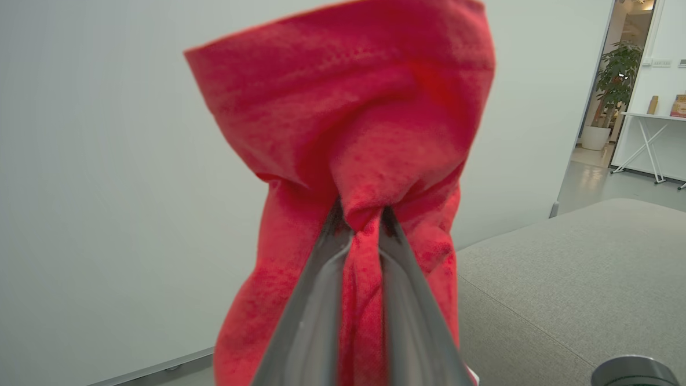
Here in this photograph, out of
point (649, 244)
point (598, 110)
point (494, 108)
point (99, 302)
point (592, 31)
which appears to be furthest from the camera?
point (598, 110)

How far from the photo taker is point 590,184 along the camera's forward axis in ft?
9.599

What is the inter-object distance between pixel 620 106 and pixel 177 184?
5.313 metres

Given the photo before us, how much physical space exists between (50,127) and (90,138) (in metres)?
0.053

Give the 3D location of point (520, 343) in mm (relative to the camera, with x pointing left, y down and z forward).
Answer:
(-297, 252, 438)

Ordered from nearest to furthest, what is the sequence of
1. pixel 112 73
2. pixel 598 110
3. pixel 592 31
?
pixel 112 73, pixel 592 31, pixel 598 110

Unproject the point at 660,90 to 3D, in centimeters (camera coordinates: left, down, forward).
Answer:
(-378.7, -124.4, 307.5)

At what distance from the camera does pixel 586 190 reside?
2.696m

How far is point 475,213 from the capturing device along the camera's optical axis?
1.064m

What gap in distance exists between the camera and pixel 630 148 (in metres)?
3.296

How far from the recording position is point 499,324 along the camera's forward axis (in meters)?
0.474

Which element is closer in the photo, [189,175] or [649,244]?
[189,175]

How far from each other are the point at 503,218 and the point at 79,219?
134.6 cm

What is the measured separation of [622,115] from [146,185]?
532.1 centimetres

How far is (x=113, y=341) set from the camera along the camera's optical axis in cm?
58.3

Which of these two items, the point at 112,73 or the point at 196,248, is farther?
the point at 196,248

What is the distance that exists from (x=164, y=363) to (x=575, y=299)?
915 millimetres

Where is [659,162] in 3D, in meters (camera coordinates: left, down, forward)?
(-3.728, -0.370, 3.021)

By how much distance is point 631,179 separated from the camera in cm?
315.5

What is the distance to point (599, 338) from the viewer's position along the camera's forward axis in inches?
15.28

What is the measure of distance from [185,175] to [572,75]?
142.4 cm

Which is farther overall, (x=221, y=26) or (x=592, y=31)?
(x=592, y=31)

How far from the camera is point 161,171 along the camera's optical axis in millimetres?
540
